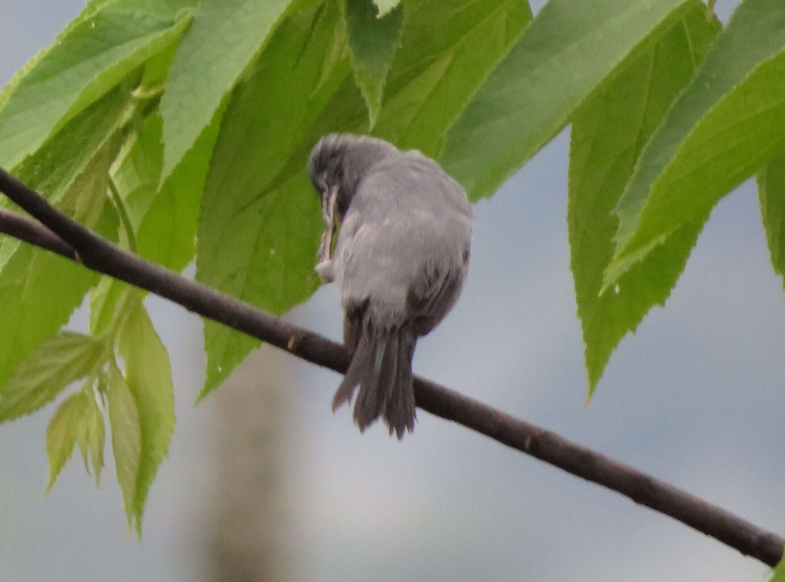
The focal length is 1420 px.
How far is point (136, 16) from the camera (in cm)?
37.5
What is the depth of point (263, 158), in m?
0.416
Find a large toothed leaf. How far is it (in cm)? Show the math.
Location: (608, 177)
Edge pixels: (588, 394), (695, 2)
Span in the image = √((695 − 588)² + (394 − 2)²) = 406 px
True span ≈ 11.5 cm
Depth = focal length × true span / span in the image = 1420 × 11.5 / 406 = 40.2 cm
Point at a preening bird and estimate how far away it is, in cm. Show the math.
Location: (388, 263)
Edge pixels: (383, 141), (399, 437)
Span in the image = √((399 − 383)² + (437 − 141)²) = 296 px
True span ≈ 10.0 cm
Depth = focal length × true span / span in the image = 1420 × 10.0 / 296 = 48.0 cm
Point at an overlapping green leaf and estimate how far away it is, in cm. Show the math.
Location: (147, 399)
Edge pixels: (141, 303), (141, 534)
Span in the image = 534 − 303 = 231 px
True span ≈ 6.8 cm
Depth = focal length × true span / span in the image = 1420 × 6.8 / 231 = 41.8 cm
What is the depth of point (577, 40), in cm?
34.1
